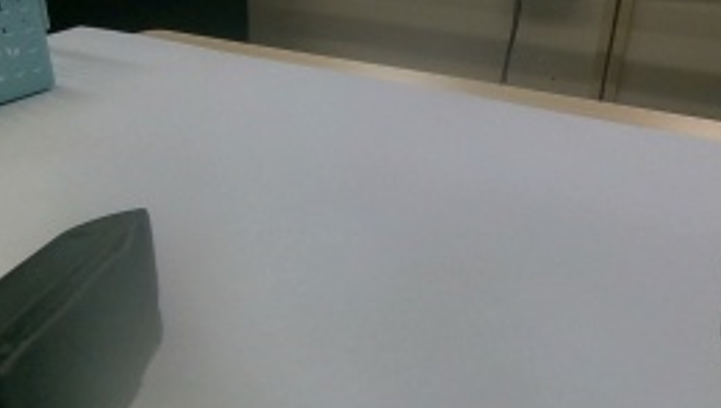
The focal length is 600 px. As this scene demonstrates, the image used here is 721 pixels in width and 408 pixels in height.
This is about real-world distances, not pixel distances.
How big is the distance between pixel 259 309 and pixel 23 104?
32.2 centimetres

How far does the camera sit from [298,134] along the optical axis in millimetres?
410

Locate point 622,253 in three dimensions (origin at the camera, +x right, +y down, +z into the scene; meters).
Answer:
(0.126, 0.024, 0.284)

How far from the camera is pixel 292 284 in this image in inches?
10.48

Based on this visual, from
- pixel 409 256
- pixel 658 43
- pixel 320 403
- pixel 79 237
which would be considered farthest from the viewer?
pixel 658 43

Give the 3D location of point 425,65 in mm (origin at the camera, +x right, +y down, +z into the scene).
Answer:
(180, -380, 1637)

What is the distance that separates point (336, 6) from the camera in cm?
168.2

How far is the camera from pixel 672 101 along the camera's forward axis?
4.618 ft

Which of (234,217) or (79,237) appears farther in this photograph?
(234,217)

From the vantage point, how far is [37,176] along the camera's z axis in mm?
358

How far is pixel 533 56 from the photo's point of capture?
1.497m

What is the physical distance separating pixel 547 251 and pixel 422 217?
66 millimetres

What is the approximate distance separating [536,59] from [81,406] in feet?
5.099

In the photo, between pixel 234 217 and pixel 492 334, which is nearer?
pixel 492 334

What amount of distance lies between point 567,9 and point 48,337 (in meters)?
1.530

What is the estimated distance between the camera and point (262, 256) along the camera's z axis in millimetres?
285

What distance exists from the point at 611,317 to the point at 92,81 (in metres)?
0.442

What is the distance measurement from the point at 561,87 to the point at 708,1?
1.220 feet

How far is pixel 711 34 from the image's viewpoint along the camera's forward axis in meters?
1.309

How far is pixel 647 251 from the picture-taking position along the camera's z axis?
287 mm

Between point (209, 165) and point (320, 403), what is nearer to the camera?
point (320, 403)

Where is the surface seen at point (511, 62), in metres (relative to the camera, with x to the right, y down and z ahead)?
(0.391, -0.365, 1.530)

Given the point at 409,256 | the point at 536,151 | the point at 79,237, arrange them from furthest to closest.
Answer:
the point at 536,151 > the point at 409,256 > the point at 79,237
